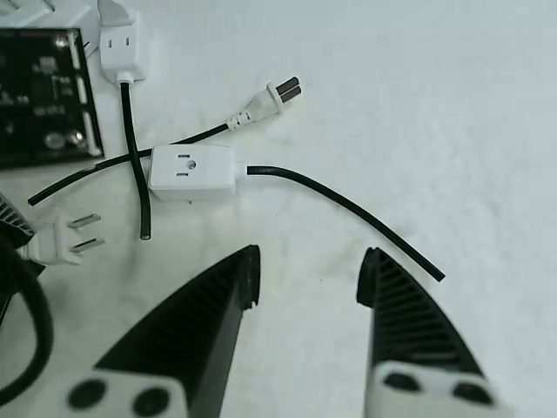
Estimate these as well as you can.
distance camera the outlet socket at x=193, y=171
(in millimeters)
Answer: approx. 221 millimeters
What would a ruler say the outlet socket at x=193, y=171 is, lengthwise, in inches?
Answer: approx. 1.9 inches
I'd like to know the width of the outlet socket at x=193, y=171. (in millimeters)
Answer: approx. 32 millimeters
